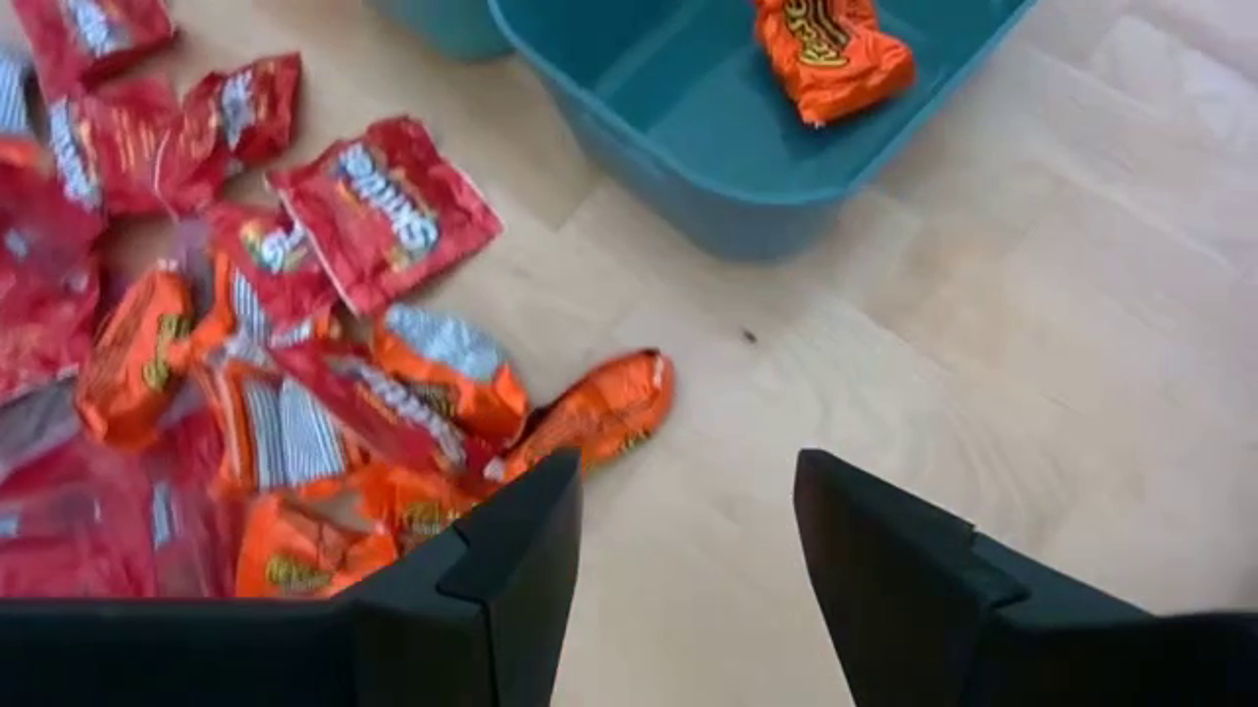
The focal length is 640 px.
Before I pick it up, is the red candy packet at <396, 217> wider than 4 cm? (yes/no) Yes
